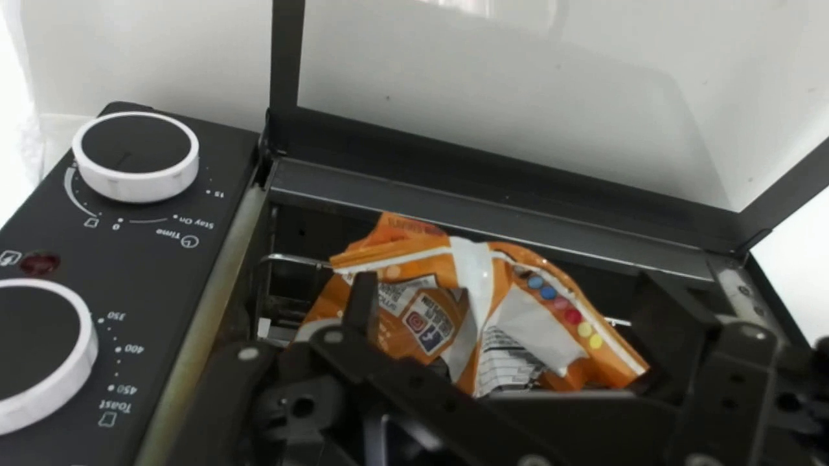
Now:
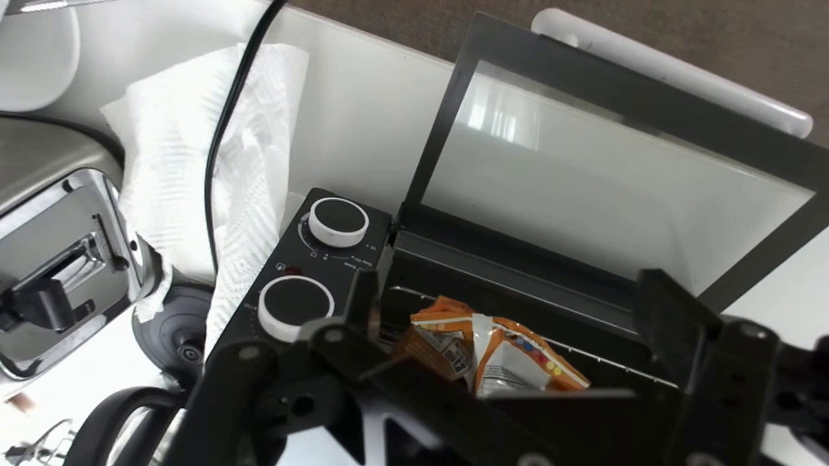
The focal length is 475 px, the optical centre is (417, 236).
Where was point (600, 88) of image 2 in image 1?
out of view
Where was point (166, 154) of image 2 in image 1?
out of view
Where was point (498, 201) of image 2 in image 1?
[427, 88]
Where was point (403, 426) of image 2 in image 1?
on the gripper
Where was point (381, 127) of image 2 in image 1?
out of view
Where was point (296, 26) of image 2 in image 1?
out of view
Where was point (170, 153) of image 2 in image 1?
out of view
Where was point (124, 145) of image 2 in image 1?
out of view
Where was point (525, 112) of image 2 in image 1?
out of view
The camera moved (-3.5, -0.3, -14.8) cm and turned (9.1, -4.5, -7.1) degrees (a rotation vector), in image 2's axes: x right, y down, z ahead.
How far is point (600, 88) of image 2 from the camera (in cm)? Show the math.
Same point in image 1: out of view, so can't triangulate
Depth by eye ≈ 29.1 cm
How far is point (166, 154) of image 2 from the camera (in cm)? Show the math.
Same point in image 1: out of view, so can't triangulate
Depth by eye ≈ 39.2 cm
